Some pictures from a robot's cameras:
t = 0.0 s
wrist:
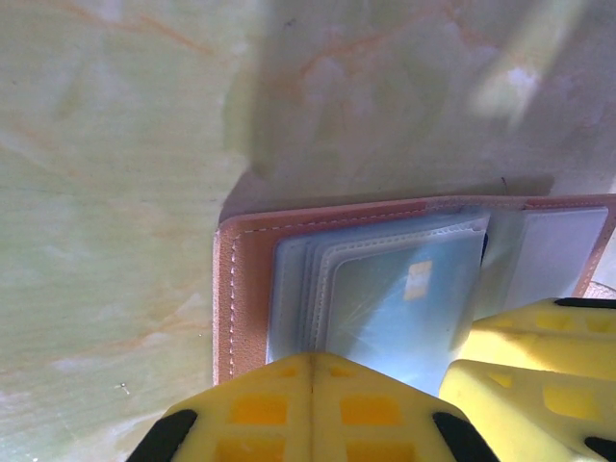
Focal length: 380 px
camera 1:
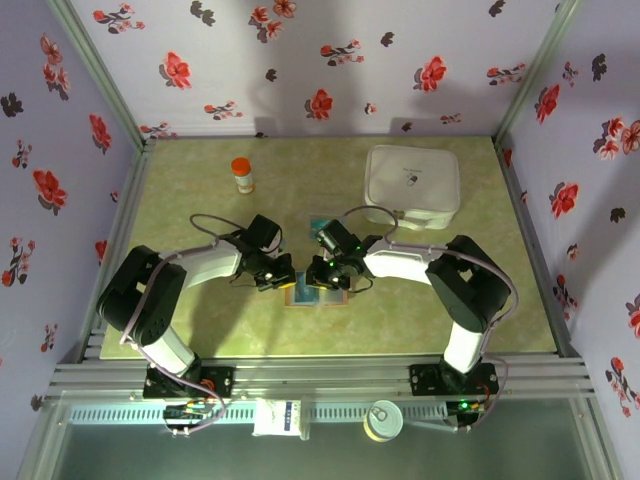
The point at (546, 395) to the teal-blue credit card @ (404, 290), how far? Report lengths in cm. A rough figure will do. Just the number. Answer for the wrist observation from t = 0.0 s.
4
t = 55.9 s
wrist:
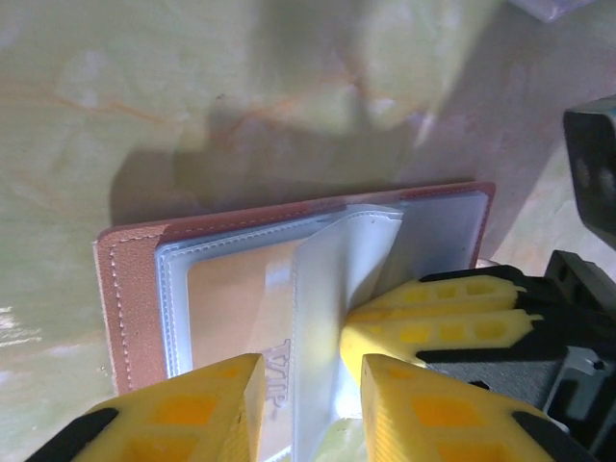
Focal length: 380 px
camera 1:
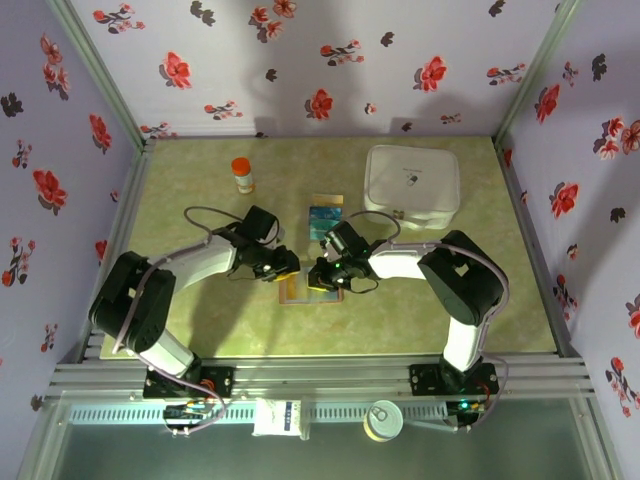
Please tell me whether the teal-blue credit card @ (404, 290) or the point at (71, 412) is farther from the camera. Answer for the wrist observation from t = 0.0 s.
teal-blue credit card @ (404, 290)
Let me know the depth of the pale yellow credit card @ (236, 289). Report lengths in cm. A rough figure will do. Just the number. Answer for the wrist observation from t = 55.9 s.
11
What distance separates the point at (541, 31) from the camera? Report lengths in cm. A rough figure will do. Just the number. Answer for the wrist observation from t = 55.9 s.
16
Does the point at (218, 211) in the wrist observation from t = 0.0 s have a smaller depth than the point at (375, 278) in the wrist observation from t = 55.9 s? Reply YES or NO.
YES
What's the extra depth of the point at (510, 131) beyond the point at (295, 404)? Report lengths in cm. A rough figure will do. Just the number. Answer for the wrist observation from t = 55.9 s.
4
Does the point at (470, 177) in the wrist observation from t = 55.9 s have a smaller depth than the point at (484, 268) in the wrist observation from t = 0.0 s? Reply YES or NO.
NO
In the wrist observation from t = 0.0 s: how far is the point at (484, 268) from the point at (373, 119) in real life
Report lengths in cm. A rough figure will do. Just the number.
6
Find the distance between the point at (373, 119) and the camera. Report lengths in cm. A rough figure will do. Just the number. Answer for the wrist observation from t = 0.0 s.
9
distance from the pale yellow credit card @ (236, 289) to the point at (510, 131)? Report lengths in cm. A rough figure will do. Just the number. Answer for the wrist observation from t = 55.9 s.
14
